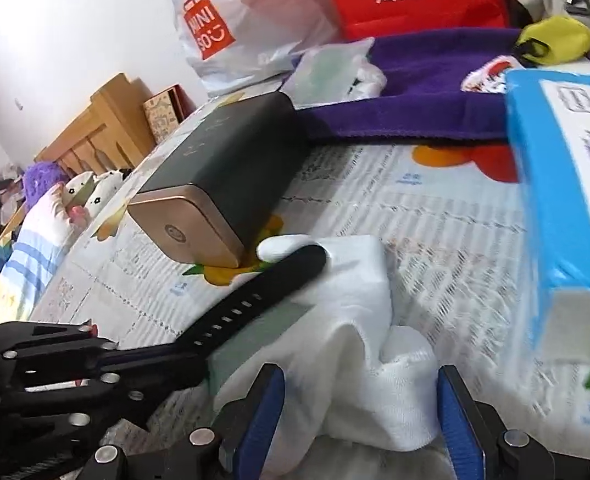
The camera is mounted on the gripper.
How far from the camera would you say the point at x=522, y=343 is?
I'd say 110 millimeters.
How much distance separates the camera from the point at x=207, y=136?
The point at x=207, y=136 sits about 227 millimeters away.
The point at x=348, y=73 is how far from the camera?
Around 289 millimeters.
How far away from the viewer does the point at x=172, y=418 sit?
The camera is 154 millimeters from the point at x=172, y=418.
